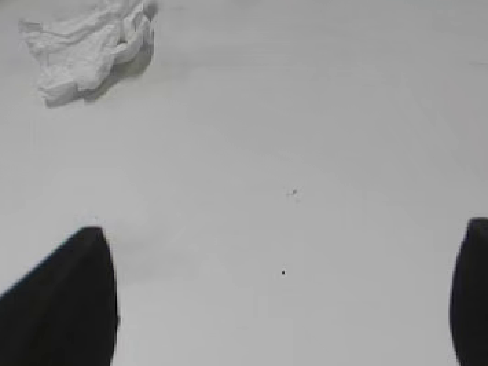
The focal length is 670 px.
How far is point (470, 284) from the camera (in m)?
0.111
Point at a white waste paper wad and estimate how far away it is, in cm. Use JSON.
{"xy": [77, 50], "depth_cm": 45.0}
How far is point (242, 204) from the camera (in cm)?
38.5
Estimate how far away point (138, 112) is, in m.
0.422
